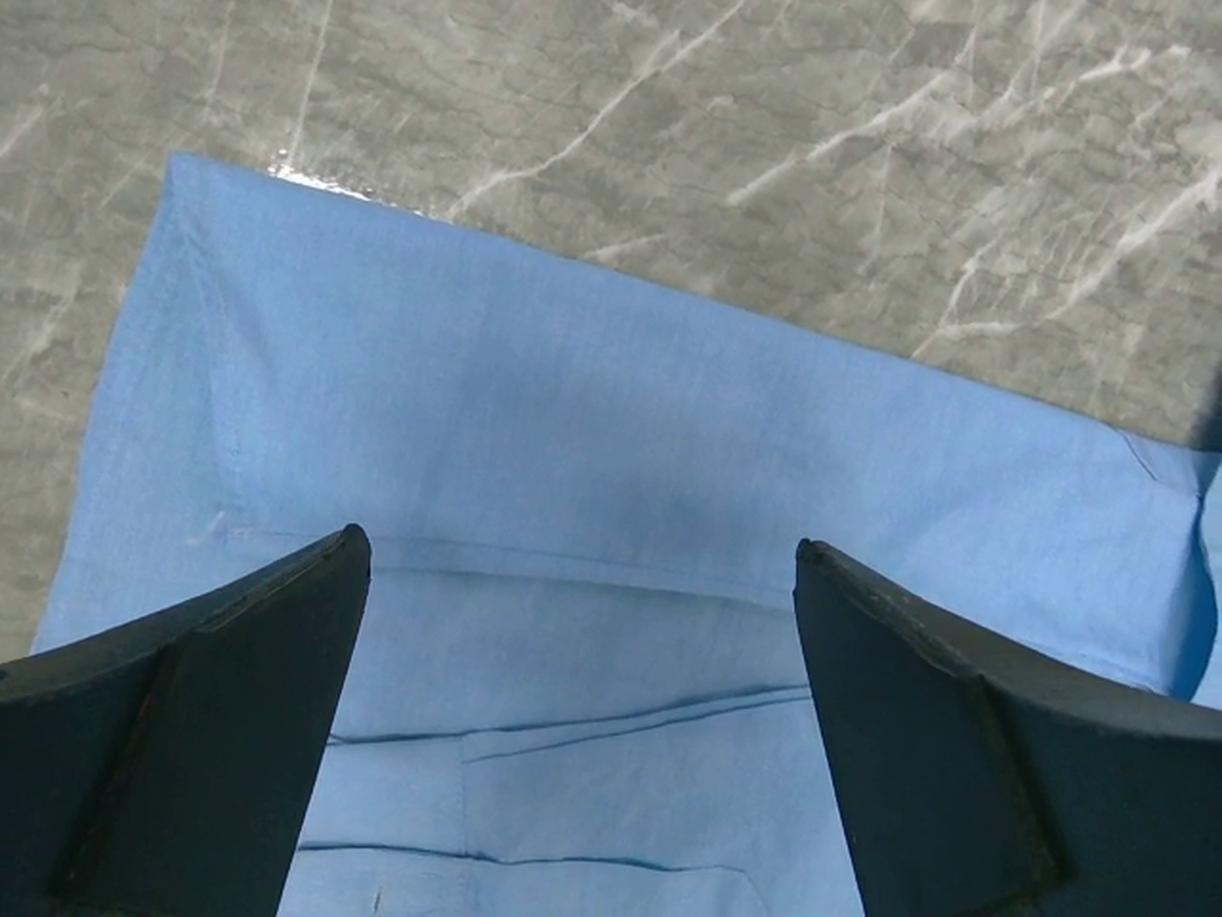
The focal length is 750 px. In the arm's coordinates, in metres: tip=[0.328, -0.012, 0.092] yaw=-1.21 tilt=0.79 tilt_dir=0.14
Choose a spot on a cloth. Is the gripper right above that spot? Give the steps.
Cloth: pixel (583, 457)
Where the gripper would land: (534, 492)
Error right in the image ≈ 0.015 m
Error up in the image ≈ 0.011 m
Image right, in the arm's axes = (cos(yaw), sin(yaw)) = (cos(-1.21), sin(-1.21)) = (0.353, -0.936)
Image up, in the arm's axes = (-sin(yaw), cos(yaw)) = (0.936, 0.353)
Move = error right * image right + error up * image up = 0.015 * (0.353, -0.936) + 0.011 * (0.936, 0.353) = (0.016, -0.010) m
Goal = tip + move = (0.328, -0.012) + (0.016, -0.010) = (0.344, -0.022) m
Distance to move = sqrt(0.016^2 + (-0.010)^2) = 0.019 m
Lined up (within 0.02 m)? 0.019 < 0.02, so yes
